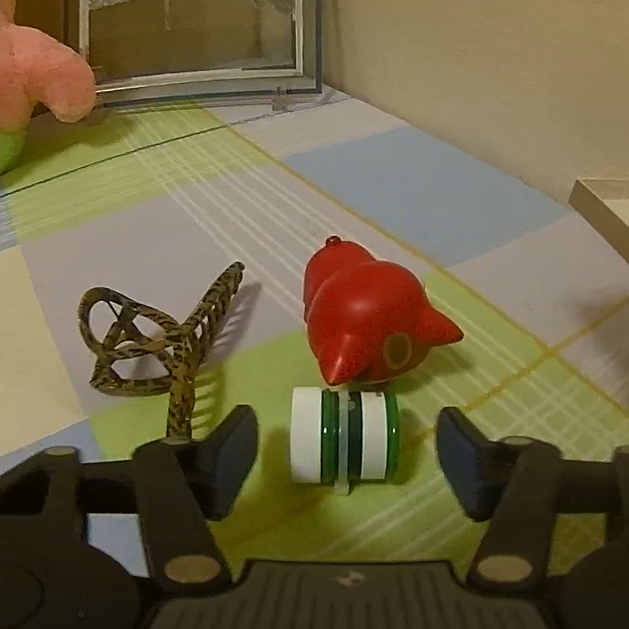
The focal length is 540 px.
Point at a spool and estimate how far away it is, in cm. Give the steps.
Location: (346, 434)
Edges: (290, 438), (399, 443)
Span in the image = √((399 − 290)² + (443 − 438)²) = 109 px
True span ≈ 3.2 cm
Distance = focal length × true span ÷ span in the image = 540 × 3.2 ÷ 109 = 15.9 cm
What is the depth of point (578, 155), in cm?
30.3
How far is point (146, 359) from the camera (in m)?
0.207
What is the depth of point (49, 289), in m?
0.237
